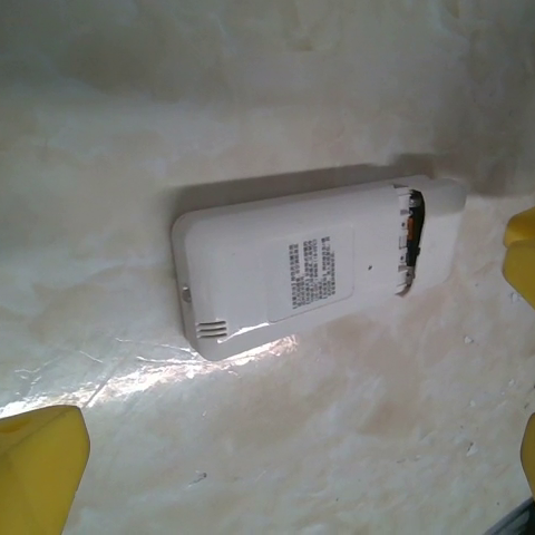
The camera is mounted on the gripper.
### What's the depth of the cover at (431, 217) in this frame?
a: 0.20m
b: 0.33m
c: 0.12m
a: 0.20m

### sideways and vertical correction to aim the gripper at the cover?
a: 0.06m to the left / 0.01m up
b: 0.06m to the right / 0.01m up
b: 0.06m to the right / 0.01m up

